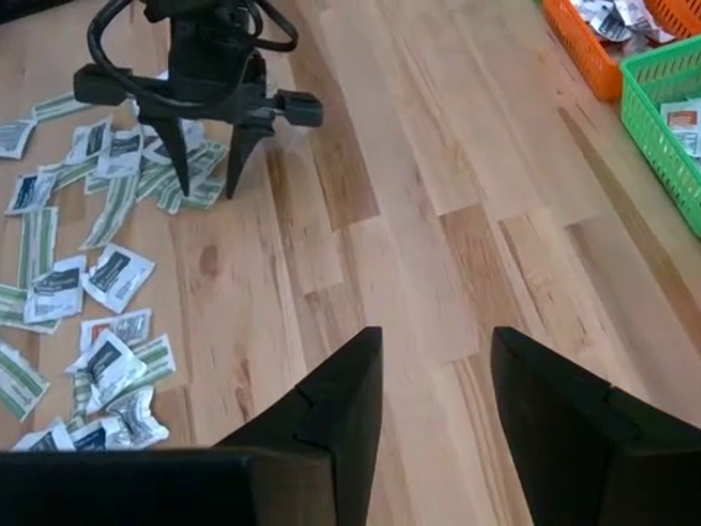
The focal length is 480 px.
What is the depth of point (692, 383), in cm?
31.1
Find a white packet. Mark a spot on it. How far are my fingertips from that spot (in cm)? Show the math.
Where the fingertips would meet: at (444, 343), depth ≈ 10.9 cm
White packet: at (113, 282), depth ≈ 40.6 cm
Forward = object depth − fingertip depth = 40.6 − 10.9 = 29.7 cm
Right of the fingertips ≈ -25.7 cm
Down from the fingertips ≈ -0.1 cm
Straight-line distance = √(forward² + right² + down²) = √(29.7² + (-25.7)² + (-0.1)²) = 39.3 cm
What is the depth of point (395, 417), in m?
0.329
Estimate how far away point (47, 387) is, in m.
0.374
